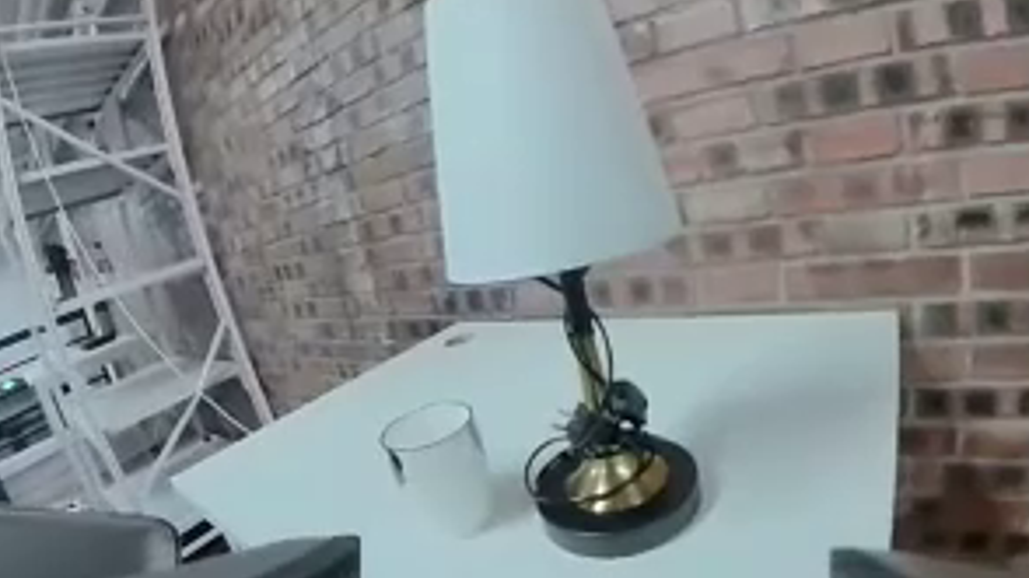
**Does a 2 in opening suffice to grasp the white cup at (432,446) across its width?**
nope

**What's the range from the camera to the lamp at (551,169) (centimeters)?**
Estimated at 27.5 cm.

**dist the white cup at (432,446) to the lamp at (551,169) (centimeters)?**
Estimated: 22.4 cm.

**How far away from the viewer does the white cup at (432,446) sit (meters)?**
Around 0.372 m.

